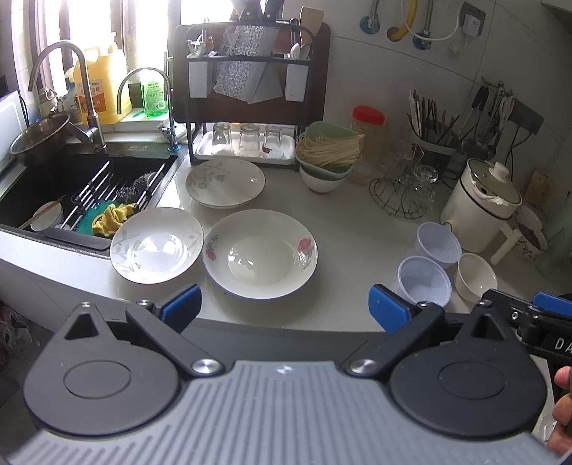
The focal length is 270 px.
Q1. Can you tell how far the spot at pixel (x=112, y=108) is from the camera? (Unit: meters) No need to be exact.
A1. ~0.72 m

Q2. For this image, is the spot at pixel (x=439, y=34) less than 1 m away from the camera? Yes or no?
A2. yes

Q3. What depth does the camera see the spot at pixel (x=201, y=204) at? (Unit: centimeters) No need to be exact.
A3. ~58 cm

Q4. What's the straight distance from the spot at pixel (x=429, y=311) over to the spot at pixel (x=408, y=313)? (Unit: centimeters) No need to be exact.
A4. ~1 cm

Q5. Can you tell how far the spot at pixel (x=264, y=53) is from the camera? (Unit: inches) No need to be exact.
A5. ~20 in

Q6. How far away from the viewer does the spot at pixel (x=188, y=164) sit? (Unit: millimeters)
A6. ~691 mm

